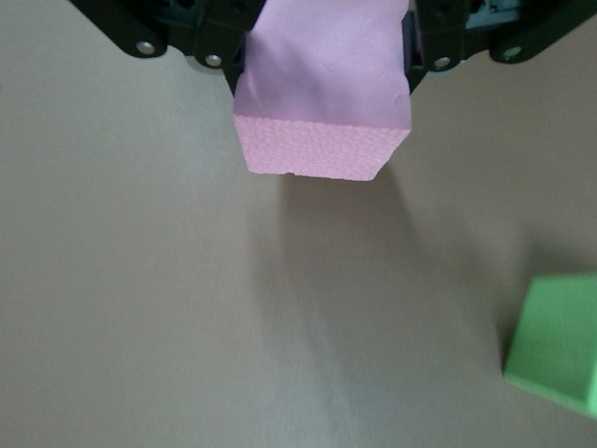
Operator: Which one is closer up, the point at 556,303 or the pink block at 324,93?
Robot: The pink block at 324,93
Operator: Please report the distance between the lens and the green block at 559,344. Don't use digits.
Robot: Seventeen centimetres
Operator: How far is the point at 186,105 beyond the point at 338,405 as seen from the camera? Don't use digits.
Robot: Three centimetres
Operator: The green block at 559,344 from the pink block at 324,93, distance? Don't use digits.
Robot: Seventeen centimetres
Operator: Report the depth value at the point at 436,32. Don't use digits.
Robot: Nine centimetres
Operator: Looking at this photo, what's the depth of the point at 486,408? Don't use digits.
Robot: Twenty centimetres
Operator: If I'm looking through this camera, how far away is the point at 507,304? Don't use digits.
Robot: Twenty-one centimetres
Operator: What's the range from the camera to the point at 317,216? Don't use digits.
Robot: Twenty-two centimetres
